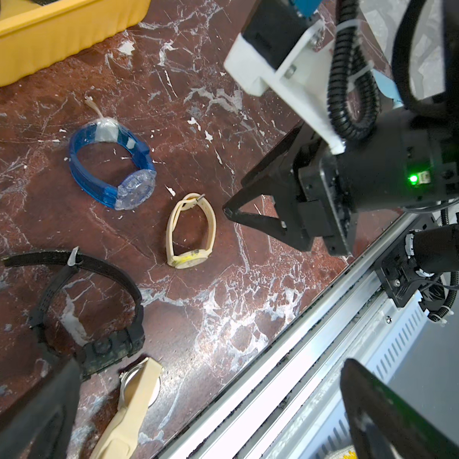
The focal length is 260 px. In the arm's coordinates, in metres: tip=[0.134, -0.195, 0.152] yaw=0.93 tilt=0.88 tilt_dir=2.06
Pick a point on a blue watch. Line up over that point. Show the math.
Blue watch: at (126, 196)
Going straight down, the gripper lands at: (146, 344)
Gap right in the image ≈ -0.024 m
Gap up in the image ≈ 0.106 m
Image right, in the arm's axes = (cos(yaw), sin(yaw)) = (cos(0.93), sin(0.93)) = (0.598, 0.802)
Image up, in the arm's axes = (-sin(yaw), cos(yaw)) = (-0.802, 0.598)
Move = gap right × image right + gap up × image up = -0.024 × (0.598, 0.802) + 0.106 × (-0.802, 0.598) = (-0.099, 0.044) m
Target = tip + move = (0.134, -0.195) + (-0.099, 0.044) = (0.035, -0.151) m
Distance to move = √((-0.099)² + 0.044²) = 0.108 m
Lined up to begin with (within 0.02 m)? 0.108 ≥ 0.02, so no
